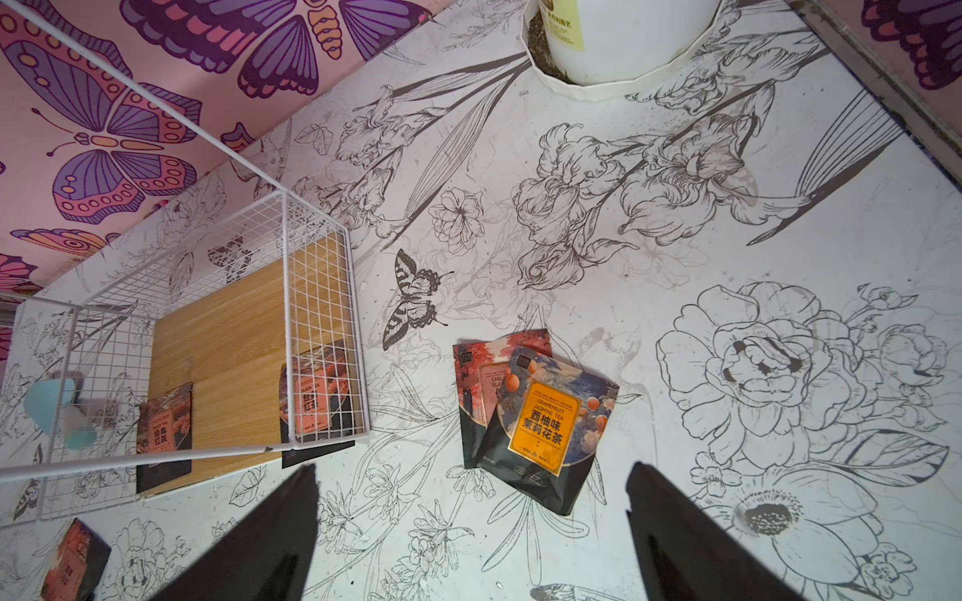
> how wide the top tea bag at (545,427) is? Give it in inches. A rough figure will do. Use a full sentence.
The top tea bag at (545,427) measures 3 in across.
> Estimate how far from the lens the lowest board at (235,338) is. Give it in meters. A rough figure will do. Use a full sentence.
The lowest board at (235,338) appears at a camera distance of 0.37 m.
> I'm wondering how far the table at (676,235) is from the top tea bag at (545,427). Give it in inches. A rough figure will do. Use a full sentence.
The distance of the top tea bag at (545,427) from the table at (676,235) is about 6 in.
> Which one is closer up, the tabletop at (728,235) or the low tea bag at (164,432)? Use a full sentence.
In the depth comparison of the tabletop at (728,235) and the low tea bag at (164,432), the closer one is the tabletop.
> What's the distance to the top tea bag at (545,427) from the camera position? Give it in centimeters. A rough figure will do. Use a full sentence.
Measured from the camera, the top tea bag at (545,427) is 24 cm away.
